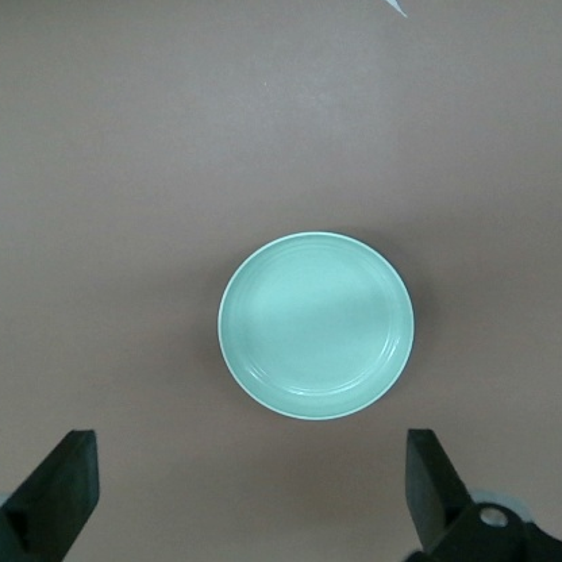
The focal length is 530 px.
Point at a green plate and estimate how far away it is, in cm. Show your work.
Pixel: (316, 318)
Endpoints: (219, 326), (412, 326)
Apparent size = 412 − 219 = 193 px
True size ≈ 19.6 cm
Distance = focal length × true size / apparent size = 530 × 19.6 / 193 = 53.8 cm
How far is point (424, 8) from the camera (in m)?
0.50
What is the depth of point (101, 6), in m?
0.51
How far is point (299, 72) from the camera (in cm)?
51.6
